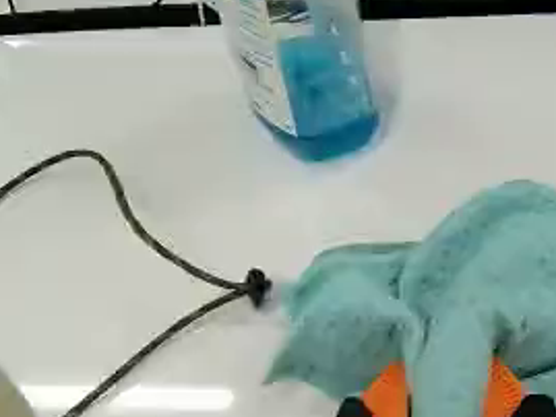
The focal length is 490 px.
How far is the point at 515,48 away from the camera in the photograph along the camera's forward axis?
358mm

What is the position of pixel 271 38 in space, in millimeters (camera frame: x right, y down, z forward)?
(0, -80, 268)

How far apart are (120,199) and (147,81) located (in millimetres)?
132

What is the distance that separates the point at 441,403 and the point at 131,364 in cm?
16.1

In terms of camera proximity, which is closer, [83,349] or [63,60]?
[83,349]

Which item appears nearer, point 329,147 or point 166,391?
point 166,391

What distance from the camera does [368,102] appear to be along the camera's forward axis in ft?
0.978

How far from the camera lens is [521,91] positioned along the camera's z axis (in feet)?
1.053

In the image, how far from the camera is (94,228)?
1.027ft

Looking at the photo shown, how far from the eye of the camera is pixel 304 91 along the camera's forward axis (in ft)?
0.928

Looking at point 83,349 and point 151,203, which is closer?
point 83,349

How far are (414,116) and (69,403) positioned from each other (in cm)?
24.4

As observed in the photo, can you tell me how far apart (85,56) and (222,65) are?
10.5 cm

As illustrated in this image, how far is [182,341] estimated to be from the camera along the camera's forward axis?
0.241 metres

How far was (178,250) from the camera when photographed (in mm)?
284

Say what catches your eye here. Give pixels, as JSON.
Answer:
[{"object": "cord", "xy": [110, 170]}]

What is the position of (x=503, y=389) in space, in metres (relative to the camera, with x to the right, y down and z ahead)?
(0.058, 0.048, 0.118)

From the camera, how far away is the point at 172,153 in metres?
0.346
